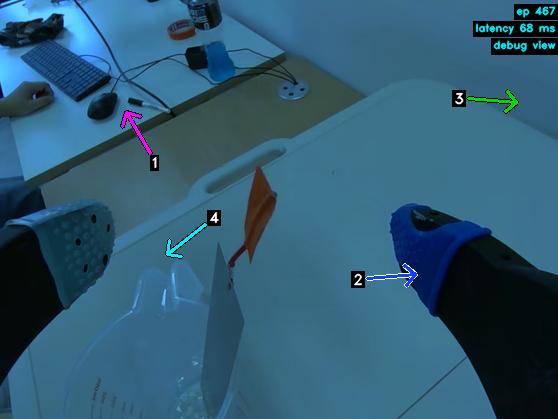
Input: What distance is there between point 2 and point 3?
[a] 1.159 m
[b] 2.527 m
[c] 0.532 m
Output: [c] 0.532 m
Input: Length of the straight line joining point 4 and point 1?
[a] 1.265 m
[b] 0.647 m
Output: [b] 0.647 m
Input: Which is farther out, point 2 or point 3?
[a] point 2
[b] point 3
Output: [b] point 3
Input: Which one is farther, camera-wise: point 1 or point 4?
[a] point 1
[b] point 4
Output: [a] point 1
